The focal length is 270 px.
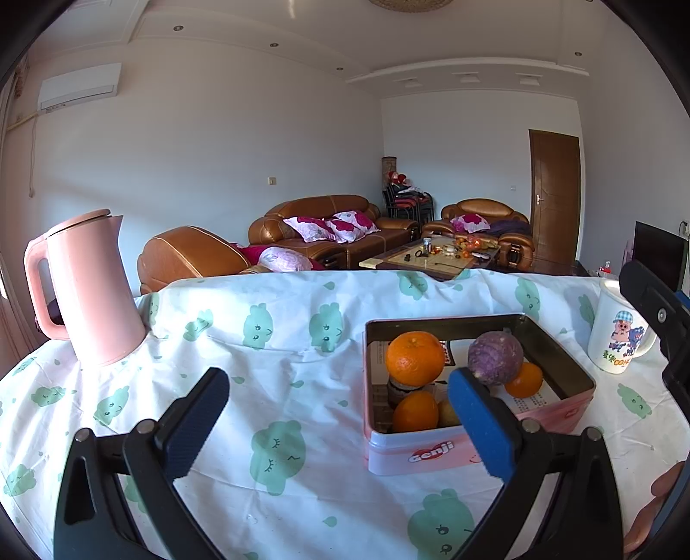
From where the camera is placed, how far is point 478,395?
0.258 feet

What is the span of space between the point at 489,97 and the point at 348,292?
185.64 inches

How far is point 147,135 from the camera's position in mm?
1509

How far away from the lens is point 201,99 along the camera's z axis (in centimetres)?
176.5

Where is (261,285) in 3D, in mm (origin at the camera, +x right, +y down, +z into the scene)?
(-105, -13, 360)

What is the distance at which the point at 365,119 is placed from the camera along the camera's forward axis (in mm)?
3696

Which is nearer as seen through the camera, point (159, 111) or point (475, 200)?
point (159, 111)

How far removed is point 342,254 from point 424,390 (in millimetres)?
2201

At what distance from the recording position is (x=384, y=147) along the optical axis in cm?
425.8

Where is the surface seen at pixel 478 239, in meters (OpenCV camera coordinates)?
(1.225, -0.475, 2.014)

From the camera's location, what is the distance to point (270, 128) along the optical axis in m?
2.49

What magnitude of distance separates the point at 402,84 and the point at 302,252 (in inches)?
137.77

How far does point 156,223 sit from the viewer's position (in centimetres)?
183.4

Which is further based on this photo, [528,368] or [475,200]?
[475,200]

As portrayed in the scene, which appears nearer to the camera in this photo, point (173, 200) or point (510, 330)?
point (510, 330)

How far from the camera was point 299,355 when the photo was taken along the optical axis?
0.979ft

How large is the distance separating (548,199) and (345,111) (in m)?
3.44
